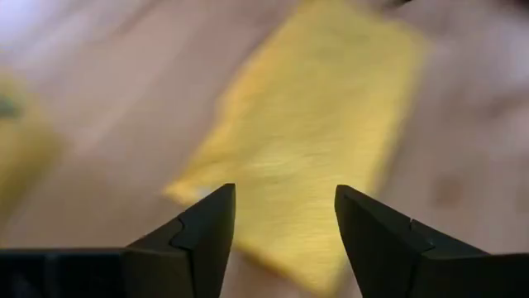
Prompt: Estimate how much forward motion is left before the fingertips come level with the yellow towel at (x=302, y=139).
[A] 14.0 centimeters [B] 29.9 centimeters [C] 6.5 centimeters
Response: A

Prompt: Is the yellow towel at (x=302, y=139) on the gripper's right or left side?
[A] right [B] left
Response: A

